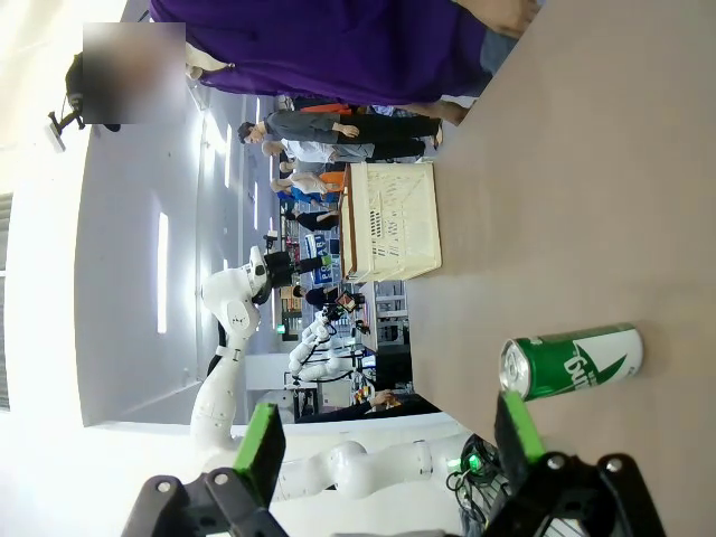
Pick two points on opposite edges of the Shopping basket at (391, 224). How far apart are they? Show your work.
Actual size ≈ 25.2 cm
Edges: (387, 163), (392, 279)
Size in pixels = √((392 − 387)² + (279 − 163)²) = 116 px
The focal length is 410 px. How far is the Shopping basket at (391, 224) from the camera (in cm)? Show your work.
Depth = focal length × actual size ÷ size in pixels = 410 × 25.2 ÷ 116 = 89.1 cm
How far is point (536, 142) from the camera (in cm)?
49.1
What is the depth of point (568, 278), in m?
0.44
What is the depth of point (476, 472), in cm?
80.6
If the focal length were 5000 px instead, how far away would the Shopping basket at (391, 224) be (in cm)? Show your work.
Depth = focal length × actual size ÷ size in pixels = 5000 × 25.2 ÷ 116 = 1086.2 cm
